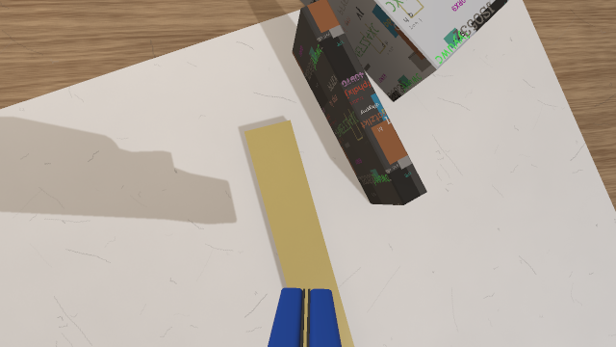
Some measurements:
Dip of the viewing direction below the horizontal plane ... 81°
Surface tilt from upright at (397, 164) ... 90°
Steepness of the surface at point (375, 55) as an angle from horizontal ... 90°
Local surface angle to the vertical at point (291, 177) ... 90°
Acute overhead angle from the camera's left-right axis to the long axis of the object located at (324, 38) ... 62°
